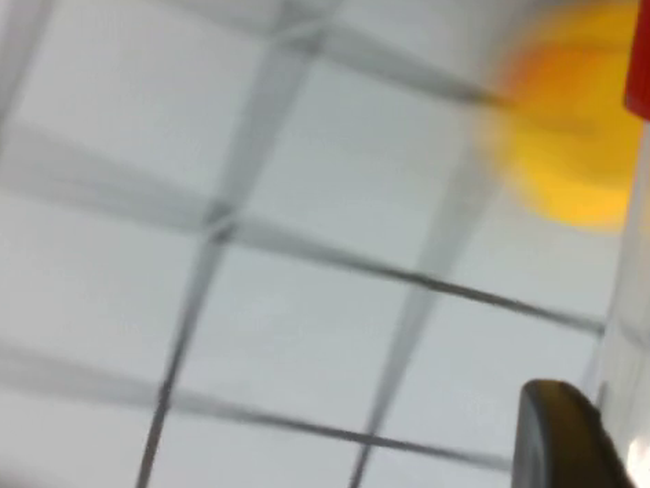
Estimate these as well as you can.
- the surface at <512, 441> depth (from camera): 20 cm
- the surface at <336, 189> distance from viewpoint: 18 cm
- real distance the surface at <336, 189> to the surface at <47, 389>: 8 cm
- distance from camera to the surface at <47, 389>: 18 cm
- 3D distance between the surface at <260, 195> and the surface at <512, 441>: 9 cm
